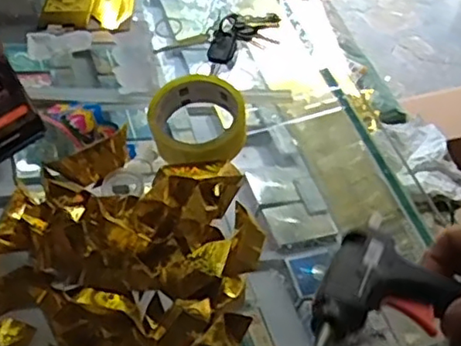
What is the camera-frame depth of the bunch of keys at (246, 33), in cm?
71.7
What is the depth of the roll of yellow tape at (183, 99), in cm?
61.7
